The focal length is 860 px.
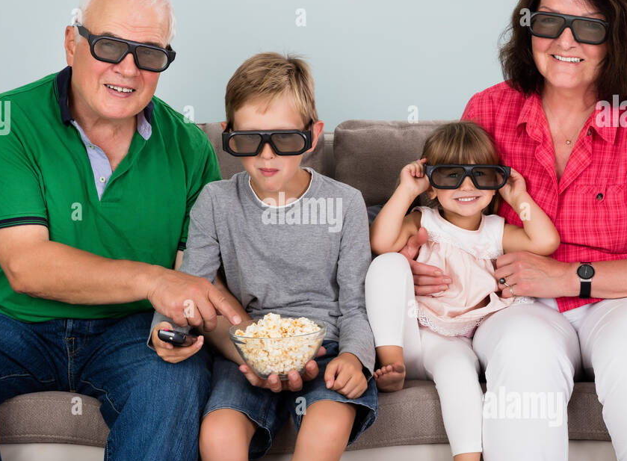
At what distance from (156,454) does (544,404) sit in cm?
80

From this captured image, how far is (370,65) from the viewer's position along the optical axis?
3384mm

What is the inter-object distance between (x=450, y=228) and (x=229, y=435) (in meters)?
0.82

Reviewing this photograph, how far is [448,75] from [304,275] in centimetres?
163

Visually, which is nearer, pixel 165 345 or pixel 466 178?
pixel 165 345

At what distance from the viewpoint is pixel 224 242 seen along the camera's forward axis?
2042 mm

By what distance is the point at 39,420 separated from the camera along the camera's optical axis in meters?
1.85

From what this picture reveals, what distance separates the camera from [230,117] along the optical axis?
6.63 feet

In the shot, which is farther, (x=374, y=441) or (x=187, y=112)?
(x=187, y=112)

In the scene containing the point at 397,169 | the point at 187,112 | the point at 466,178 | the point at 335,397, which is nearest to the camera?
the point at 335,397

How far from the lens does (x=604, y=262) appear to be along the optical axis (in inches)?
81.3

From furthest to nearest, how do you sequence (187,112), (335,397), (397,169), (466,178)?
(187,112) → (397,169) → (466,178) → (335,397)

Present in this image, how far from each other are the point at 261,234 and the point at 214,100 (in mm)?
1482

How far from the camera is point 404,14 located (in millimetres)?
3374

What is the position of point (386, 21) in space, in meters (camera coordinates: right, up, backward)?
(0.29, 0.82, -3.37)

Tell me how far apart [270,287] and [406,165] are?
0.53m

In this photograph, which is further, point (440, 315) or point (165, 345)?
point (440, 315)

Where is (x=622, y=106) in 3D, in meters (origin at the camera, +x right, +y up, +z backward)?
(0.76, 0.31, -2.13)

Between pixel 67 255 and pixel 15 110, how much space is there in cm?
39

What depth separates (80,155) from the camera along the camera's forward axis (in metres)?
1.98

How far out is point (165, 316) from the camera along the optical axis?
6.06 ft

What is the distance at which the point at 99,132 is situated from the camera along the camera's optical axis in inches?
79.5

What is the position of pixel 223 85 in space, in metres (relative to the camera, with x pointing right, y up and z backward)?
(-0.35, 0.57, -3.37)
